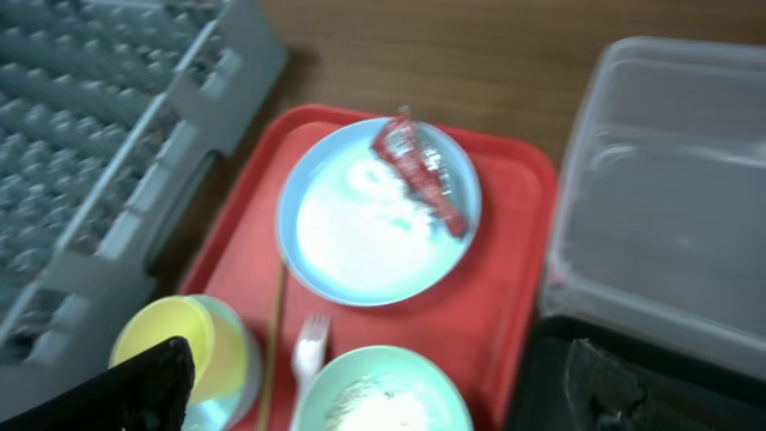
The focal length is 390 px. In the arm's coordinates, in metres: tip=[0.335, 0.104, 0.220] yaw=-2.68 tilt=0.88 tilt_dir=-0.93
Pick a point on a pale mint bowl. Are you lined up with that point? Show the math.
Pale mint bowl: pixel (389, 364)
Spot straight below the gripper: (435, 381)
Error right in the picture ≈ -0.034 m
Error up in the picture ≈ 0.011 m
Picture right, in the arm's axes = (cos(yaw), sin(yaw)) = (cos(-2.68), sin(-2.68)) = (-0.895, -0.445)
Picture up, in the arm's axes = (-sin(yaw), cos(yaw)) = (0.445, -0.895)
Move = error right × picture right + error up × picture up = -0.034 × (-0.895, -0.445) + 0.011 × (0.445, -0.895) = (0.035, 0.005) m
Goal = tip + move = (0.335, 0.104) + (0.035, 0.005) = (0.370, 0.109) m
Length of the move = √(0.035² + 0.005²) = 0.035 m
Lined up (within 0.02 m)? 0.035 ≥ 0.02, so no
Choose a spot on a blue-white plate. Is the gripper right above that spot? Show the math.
Blue-white plate: pixel (368, 262)
Spot straight below the gripper: (435, 381)
Error right in the picture ≈ -0.058 m
Error up in the picture ≈ 0.098 m
Picture right, in the arm's axes = (cos(yaw), sin(yaw)) = (cos(-2.68), sin(-2.68)) = (-0.895, -0.445)
Picture up, in the arm's axes = (-sin(yaw), cos(yaw)) = (0.445, -0.895)
Move = error right × picture right + error up × picture up = -0.058 × (-0.895, -0.445) + 0.098 × (0.445, -0.895) = (0.096, -0.062) m
Goal = tip + move = (0.335, 0.104) + (0.096, -0.062) = (0.431, 0.042) m
Length of the move = √(0.096² + (-0.062)²) = 0.114 m
Lined up (within 0.02 m)? 0.114 ≥ 0.02, so no
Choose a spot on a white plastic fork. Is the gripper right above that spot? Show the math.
White plastic fork: pixel (312, 339)
Spot straight below the gripper: (435, 381)
Error right in the picture ≈ -0.104 m
Error up in the picture ≈ 0.033 m
Picture right, in the arm's axes = (cos(yaw), sin(yaw)) = (cos(-2.68), sin(-2.68)) = (-0.895, -0.445)
Picture up, in the arm's axes = (-sin(yaw), cos(yaw)) = (0.445, -0.895)
Move = error right × picture right + error up × picture up = -0.104 × (-0.895, -0.445) + 0.033 × (0.445, -0.895) = (0.108, 0.017) m
Goal = tip + move = (0.335, 0.104) + (0.108, 0.017) = (0.443, 0.121) m
Length of the move = √(0.108² + 0.017²) = 0.109 m
Lined up (within 0.02 m)? 0.109 ≥ 0.02, so no
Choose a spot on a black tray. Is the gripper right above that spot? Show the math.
Black tray: pixel (727, 393)
Spot straight below the gripper: (435, 381)
Error right in the picture ≈ 0.188 m
Error up in the picture ≈ -0.005 m
Picture right, in the arm's axes = (cos(yaw), sin(yaw)) = (cos(-2.68), sin(-2.68)) = (-0.895, -0.445)
Picture up, in the arm's axes = (-sin(yaw), cos(yaw)) = (0.445, -0.895)
Move = error right × picture right + error up × picture up = 0.188 × (-0.895, -0.445) + (-0.005) × (0.445, -0.895) = (-0.170, -0.079) m
Goal = tip + move = (0.335, 0.104) + (-0.170, -0.079) = (0.165, 0.025) m
Length of the move = √((-0.170)² + (-0.079)²) = 0.187 m
Lined up (within 0.02 m)? 0.187 ≥ 0.02, so no
